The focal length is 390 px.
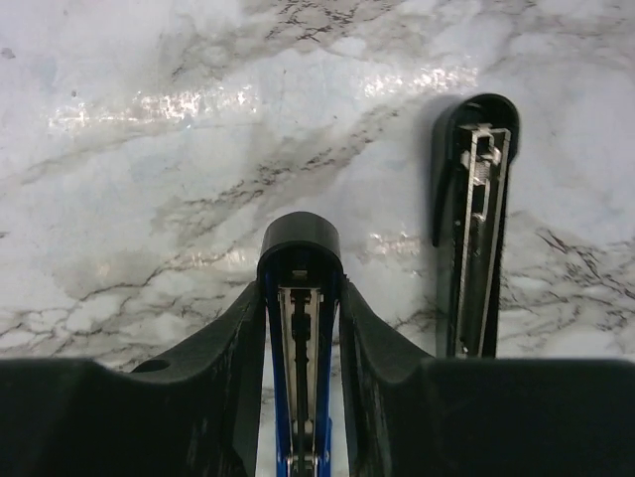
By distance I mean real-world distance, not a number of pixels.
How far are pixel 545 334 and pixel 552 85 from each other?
0.408 feet

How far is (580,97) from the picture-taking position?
6.43 inches

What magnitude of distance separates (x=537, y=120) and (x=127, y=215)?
0.619 ft

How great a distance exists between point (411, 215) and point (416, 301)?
4.6 cm

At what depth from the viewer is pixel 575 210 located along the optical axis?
0.181m

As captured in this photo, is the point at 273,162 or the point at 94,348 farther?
the point at 94,348

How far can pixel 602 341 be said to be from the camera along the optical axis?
20.7 centimetres

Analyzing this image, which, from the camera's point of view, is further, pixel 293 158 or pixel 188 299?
pixel 188 299

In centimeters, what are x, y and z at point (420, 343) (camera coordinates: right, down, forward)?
(5.3, 5.5, 20.7)

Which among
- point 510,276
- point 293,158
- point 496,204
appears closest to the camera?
point 496,204

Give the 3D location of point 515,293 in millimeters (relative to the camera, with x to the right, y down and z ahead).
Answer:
(99, 27, 196)

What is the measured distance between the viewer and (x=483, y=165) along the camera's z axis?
0.146m

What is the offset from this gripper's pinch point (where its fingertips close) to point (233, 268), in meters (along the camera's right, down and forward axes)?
(-0.036, -0.006, 0.042)

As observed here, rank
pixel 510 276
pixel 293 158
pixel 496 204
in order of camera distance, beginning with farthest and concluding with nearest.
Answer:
pixel 510 276
pixel 293 158
pixel 496 204

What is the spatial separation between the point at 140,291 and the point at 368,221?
11.9 centimetres

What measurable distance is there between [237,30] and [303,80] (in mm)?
32

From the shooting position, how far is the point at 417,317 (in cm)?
20.1

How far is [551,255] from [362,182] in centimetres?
10.1

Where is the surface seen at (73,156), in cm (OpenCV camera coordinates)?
(-10.9, -3.7, 17.1)

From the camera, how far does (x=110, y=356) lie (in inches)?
8.23

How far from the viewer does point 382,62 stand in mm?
158

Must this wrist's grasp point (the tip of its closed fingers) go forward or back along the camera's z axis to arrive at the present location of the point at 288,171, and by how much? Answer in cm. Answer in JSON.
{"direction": "forward", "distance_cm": 2.5}

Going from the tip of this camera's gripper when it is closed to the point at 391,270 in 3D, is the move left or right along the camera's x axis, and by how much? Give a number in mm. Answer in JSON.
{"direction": "right", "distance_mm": 41}

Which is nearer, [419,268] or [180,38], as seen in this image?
[180,38]

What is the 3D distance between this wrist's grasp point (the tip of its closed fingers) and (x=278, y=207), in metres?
0.049

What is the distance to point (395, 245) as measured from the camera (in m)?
0.187

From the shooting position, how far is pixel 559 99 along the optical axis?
0.537 ft
